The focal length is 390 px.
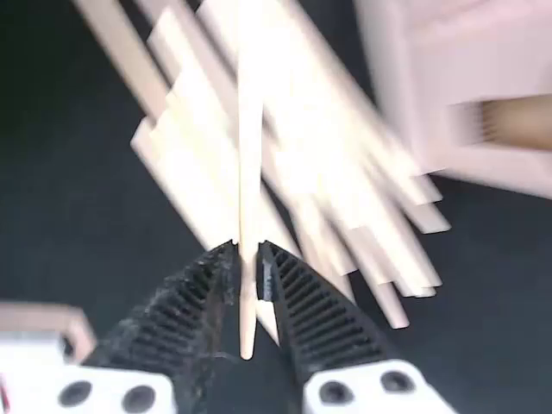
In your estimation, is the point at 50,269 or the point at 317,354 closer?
the point at 317,354

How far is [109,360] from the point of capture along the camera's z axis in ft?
0.271

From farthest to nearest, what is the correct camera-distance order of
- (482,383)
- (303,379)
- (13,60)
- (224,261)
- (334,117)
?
1. (482,383)
2. (334,117)
3. (13,60)
4. (224,261)
5. (303,379)

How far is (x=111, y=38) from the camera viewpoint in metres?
0.195

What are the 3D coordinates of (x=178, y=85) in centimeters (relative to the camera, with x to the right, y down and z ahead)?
(-4.9, -6.1, 20.6)

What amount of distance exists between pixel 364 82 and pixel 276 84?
0.053 meters

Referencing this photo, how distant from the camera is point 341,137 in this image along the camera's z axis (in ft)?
0.761

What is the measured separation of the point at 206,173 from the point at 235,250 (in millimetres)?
98

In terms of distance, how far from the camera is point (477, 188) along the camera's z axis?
0.266 meters

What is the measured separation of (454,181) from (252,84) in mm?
198

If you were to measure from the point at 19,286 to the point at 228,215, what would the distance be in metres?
0.115

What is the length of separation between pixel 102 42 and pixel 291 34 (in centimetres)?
9.7

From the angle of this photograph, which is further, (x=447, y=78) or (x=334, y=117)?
(x=334, y=117)

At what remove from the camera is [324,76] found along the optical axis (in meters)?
0.222

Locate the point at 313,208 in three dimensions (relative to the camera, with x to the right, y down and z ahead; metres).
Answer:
(0.026, 0.004, 0.237)

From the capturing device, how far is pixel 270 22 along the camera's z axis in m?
0.209

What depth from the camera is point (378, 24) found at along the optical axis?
8.43 inches

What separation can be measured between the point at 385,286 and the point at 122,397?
0.220m

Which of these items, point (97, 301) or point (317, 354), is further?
point (97, 301)

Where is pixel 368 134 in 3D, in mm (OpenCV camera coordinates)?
(59, -41, 236)

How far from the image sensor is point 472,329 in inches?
11.49

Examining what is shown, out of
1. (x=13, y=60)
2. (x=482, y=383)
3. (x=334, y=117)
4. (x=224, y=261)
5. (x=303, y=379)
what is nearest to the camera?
(x=303, y=379)

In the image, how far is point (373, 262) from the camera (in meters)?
0.257
